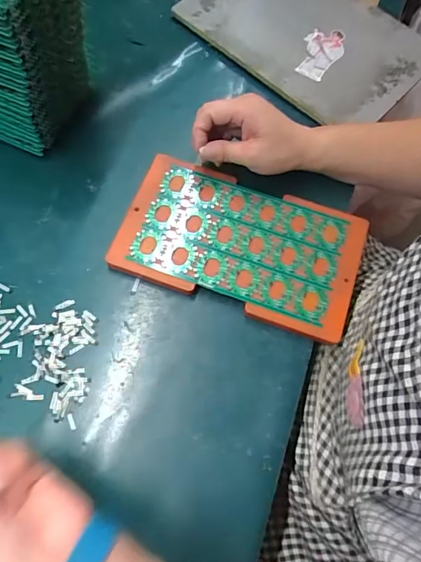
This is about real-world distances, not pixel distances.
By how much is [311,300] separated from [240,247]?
0.09m

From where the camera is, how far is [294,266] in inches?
16.71

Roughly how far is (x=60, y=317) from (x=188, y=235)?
0.15 meters

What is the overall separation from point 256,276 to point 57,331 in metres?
0.20

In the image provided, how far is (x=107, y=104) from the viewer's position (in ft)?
1.65

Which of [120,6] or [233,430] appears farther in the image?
[120,6]

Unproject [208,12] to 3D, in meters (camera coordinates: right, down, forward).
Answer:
(-0.003, -0.345, 0.553)

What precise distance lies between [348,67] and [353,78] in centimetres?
2.1

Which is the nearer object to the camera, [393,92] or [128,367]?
[128,367]

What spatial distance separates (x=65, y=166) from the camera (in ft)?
1.57

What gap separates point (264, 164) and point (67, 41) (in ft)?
0.75

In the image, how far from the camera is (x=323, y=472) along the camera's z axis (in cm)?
39.2

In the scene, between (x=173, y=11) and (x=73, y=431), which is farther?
(x=173, y=11)

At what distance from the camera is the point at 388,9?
0.57m

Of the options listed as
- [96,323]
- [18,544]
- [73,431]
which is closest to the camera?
[18,544]

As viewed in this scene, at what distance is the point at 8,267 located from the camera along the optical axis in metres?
0.43

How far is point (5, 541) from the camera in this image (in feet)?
0.75

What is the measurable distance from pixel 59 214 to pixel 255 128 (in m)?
0.22

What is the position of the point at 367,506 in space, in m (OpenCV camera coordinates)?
(0.094, 0.135, 0.258)

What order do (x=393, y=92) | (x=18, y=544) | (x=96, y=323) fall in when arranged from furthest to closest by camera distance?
(x=393, y=92)
(x=96, y=323)
(x=18, y=544)

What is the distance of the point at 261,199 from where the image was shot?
17.79 inches

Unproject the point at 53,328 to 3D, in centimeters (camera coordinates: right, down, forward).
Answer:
(-15.0, 4.6, 41.0)

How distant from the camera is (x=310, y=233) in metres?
0.44
